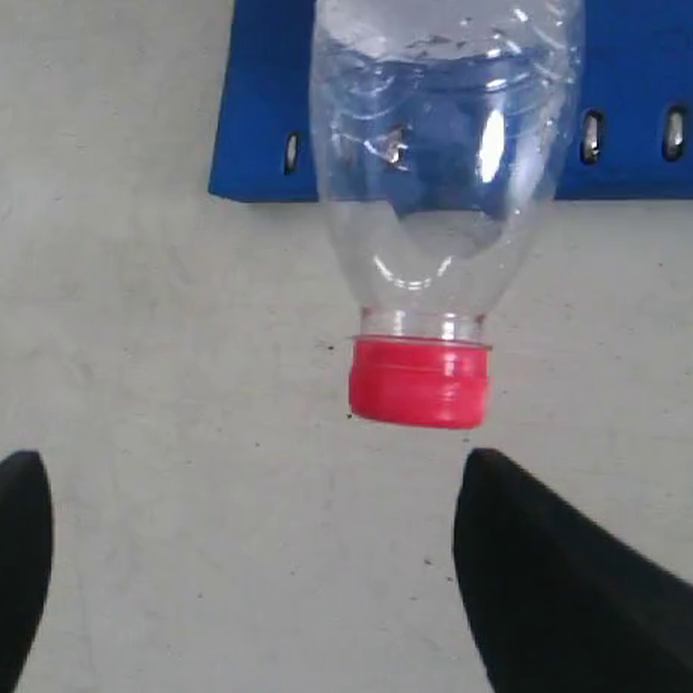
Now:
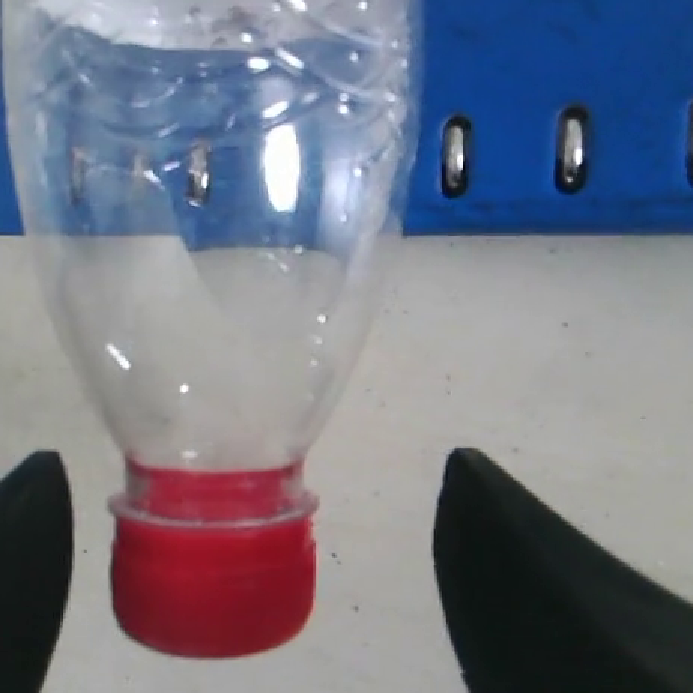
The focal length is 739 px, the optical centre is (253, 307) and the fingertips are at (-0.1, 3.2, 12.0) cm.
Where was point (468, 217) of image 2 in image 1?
[600, 178]
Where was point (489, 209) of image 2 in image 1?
[615, 172]
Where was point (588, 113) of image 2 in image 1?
[687, 109]
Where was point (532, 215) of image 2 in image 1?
[645, 176]
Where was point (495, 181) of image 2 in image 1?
[619, 153]
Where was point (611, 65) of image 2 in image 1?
out of view
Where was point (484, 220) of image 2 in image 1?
[611, 180]
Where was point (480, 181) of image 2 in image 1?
[608, 153]
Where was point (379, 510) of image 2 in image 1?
[506, 404]
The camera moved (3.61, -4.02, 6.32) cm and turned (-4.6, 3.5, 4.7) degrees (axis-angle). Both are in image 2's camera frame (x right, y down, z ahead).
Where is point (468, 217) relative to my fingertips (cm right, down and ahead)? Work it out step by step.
Match in image 1: (600, 178)
Lens distortion: small
Corrected for the turn = (600, 178) rotated by (4.6, -3.5, -4.7) degrees = (538, 94)
Disparity in y = 94 - 217 = -123 px
Pixels from centre = 94 - 307 = -213 px
Depth = (focal length * move down - pixels from centre * move ahead) / disparity = (739 * (-4.02) - (-213) * 6.32) / (-123) = (-2970.78 - (-1346.16)) / (-123) = -1624.62 / (-123) = 13.2 cm
Right of the camera = (x - centre x) * depth / focal length = (468 - 253) * 13.2 / 739 = 3.8 cm
Down from the camera = (y - centre y) * depth / focal length = (217 - 307) * 13.2 / 739 = -1.6 cm
From the fingertips = (right, down, depth) - fingertips = (3.8, -1.6, 13.2) - (-0.1, 3.2, 12.0) = (3.9, -4.8, 1.2) cm
Would the fingertips close on that exact spot? no
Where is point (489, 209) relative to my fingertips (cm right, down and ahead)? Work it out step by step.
Match in image 1: (615, 172)
Lens distortion: small
Corrected for the turn = (615, 172) rotated by (4.6, -3.5, -4.7) degrees = (553, 87)
Disparity in y = 87 - 209 = -122 px
Pixels from centre = 87 - 307 = -220 px
Depth = (focal length * move down - pixels from centre * move ahead) / disparity = (739 * (-4.02) - (-220) * 6.32) / (-122) = (-2970.78 - (-1390.4)) / (-122) = -1580.38 / (-122) = 13.0 cm
Right of the camera = (x - centre x) * depth / focal length = (489 - 253) * 13.0 / 739 = 4.2 cm
Down from the camera = (y - centre y) * depth / focal length = (209 - 307) * 13.0 / 739 = -1.7 cm
From the fingertips = (right, down, depth) - fingertips = (4.2, -1.7, 13.0) - (-0.1, 3.2, 12.0) = (4.3, -4.9, 1.0) cm
Would the fingertips close on that exact spot? no
